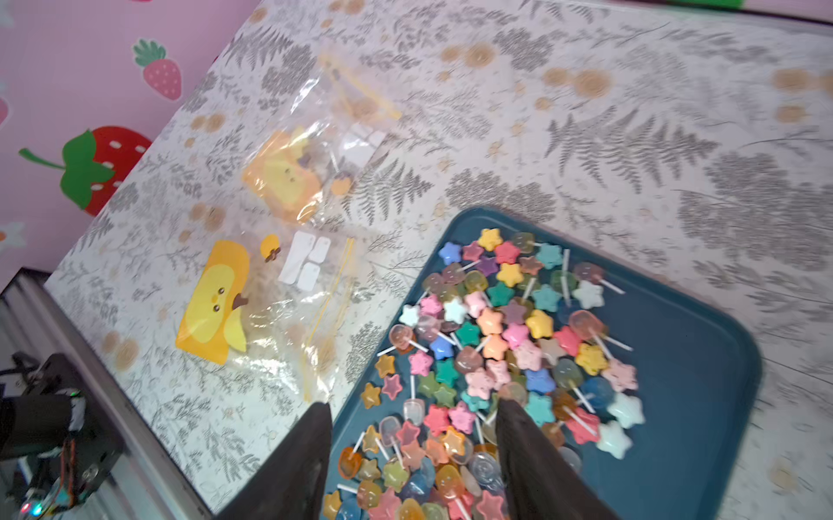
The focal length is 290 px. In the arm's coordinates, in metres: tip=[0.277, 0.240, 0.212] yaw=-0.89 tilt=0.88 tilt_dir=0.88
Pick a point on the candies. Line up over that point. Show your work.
Candies: pixel (495, 342)
Where the gripper would land: (461, 398)
Error right in the image ≈ 0.034 m
Error up in the image ≈ 0.044 m
Image right, in the arm's axes = (cos(yaw), sin(yaw)) = (cos(-0.89), sin(-0.89)) = (0.629, -0.777)
Image up, in the arm's axes = (-sin(yaw), cos(yaw)) = (0.777, 0.629)
Move = error right * image right + error up * image up = 0.034 * (0.629, -0.777) + 0.044 * (0.777, 0.629) = (0.056, 0.001) m
Goal = tip + move = (0.277, 0.240) + (0.056, 0.001) = (0.333, 0.241) m
Distance to move = sqrt(0.056^2 + 0.001^2) = 0.056 m
Lined up before the move (within 0.02 m)? 0.056 >= 0.02, so no
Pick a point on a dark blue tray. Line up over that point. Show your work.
Dark blue tray: pixel (698, 404)
Where the gripper would land: (461, 398)
Error right in the image ≈ 0.184 m
Error up in the image ≈ -0.001 m
Image right, in the arm's axes = (cos(yaw), sin(yaw)) = (cos(-0.89), sin(-0.89)) = (0.629, -0.777)
Image up, in the arm's axes = (-sin(yaw), cos(yaw)) = (0.777, 0.629)
Move = error right * image right + error up * image up = 0.184 * (0.629, -0.777) + (-0.001) * (0.777, 0.629) = (0.115, -0.144) m
Goal = tip + move = (0.277, 0.240) + (0.115, -0.144) = (0.392, 0.096) m
Distance to move = sqrt(0.115^2 + (-0.144)^2) = 0.184 m
Lined up before the move (within 0.02 m)? 0.184 >= 0.02, so no
